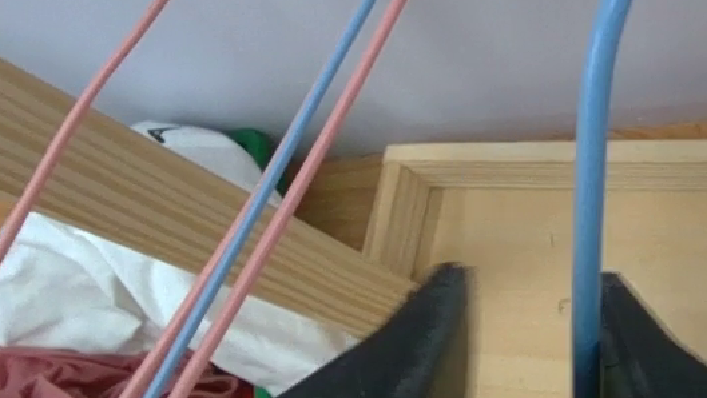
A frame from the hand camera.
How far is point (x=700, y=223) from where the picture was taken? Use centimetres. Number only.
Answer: 53.8
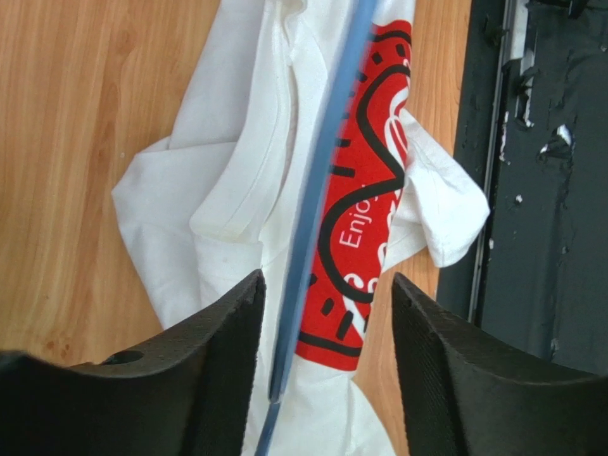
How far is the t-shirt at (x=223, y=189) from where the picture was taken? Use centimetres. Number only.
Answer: 24.8
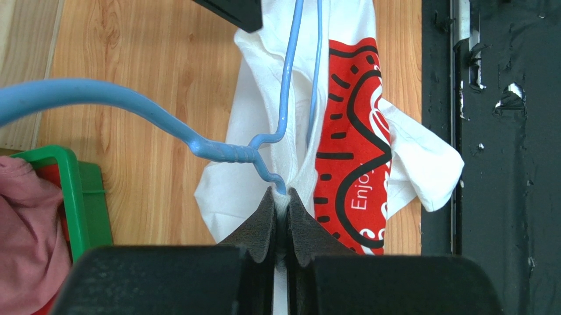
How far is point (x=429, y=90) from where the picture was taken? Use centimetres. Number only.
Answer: 31.9
